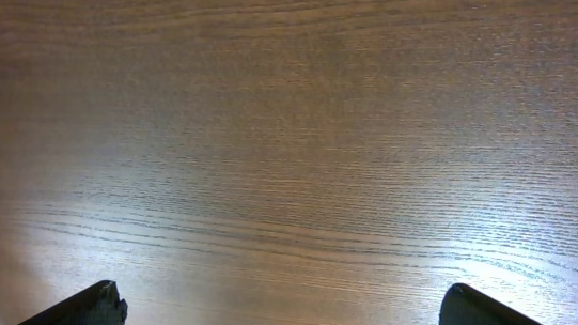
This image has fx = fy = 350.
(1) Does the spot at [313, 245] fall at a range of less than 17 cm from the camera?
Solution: nope
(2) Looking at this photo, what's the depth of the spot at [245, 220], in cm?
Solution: 27.7 cm
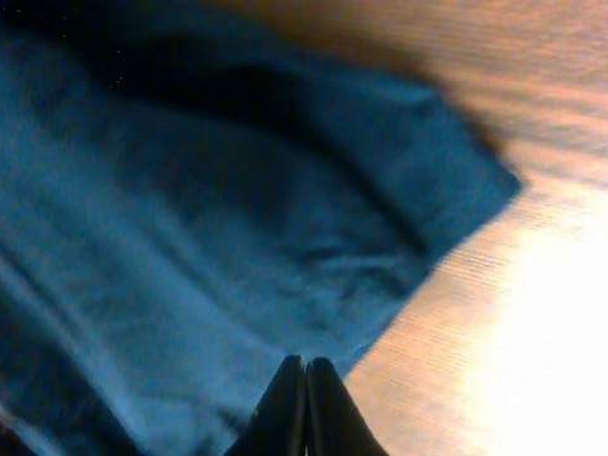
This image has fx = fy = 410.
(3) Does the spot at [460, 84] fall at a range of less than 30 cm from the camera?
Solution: yep
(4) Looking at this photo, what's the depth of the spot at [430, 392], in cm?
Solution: 18.4 cm
